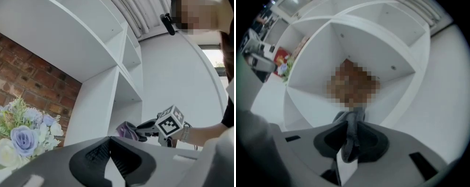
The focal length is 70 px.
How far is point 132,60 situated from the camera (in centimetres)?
55.6

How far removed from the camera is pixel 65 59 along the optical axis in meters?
0.220

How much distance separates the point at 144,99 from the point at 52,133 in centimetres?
79.9

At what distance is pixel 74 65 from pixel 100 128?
0.255 meters

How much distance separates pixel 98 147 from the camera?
2.61 inches

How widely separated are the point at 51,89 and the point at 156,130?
1.632 feet

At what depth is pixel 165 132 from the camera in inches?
7.36

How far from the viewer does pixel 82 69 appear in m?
0.266

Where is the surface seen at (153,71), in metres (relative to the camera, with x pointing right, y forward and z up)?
(0.468, 0.884, 0.299)

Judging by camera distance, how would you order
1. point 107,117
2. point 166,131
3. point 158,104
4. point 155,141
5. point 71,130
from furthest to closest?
point 158,104 > point 155,141 > point 71,130 > point 166,131 > point 107,117

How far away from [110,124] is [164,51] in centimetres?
123.9

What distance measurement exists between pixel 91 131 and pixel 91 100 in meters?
0.098

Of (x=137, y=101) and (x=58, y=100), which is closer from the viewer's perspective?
(x=58, y=100)

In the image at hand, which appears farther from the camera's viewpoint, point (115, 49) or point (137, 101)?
point (137, 101)

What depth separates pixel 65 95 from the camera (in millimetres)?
339

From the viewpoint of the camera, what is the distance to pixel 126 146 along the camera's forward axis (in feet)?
0.228

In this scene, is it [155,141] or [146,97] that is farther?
[146,97]

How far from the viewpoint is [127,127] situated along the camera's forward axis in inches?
12.65

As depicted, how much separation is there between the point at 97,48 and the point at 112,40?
0.245 metres

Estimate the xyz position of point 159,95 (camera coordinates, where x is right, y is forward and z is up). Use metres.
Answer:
(0.441, 0.700, -0.009)

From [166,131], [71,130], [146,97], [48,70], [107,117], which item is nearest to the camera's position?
[107,117]

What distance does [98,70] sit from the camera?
26.3 centimetres

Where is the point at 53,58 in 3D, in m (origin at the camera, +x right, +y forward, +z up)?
(-0.246, 0.213, 0.148)
